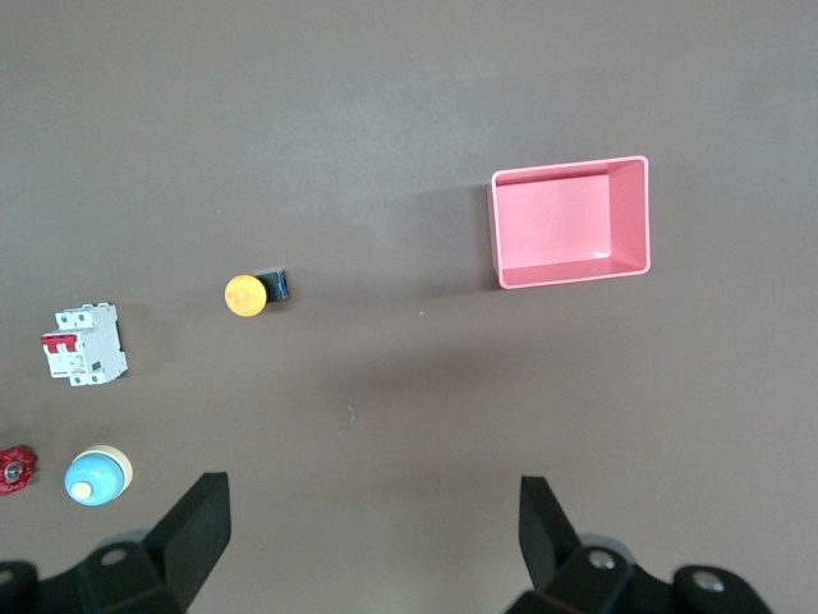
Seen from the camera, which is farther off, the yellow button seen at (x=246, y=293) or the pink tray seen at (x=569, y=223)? Depth comparison of the yellow button seen at (x=246, y=293) and the pink tray seen at (x=569, y=223): the farther is the pink tray.
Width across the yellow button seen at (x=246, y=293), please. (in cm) Measured across, the yellow button seen at (x=246, y=293) comes to 3.8 cm.
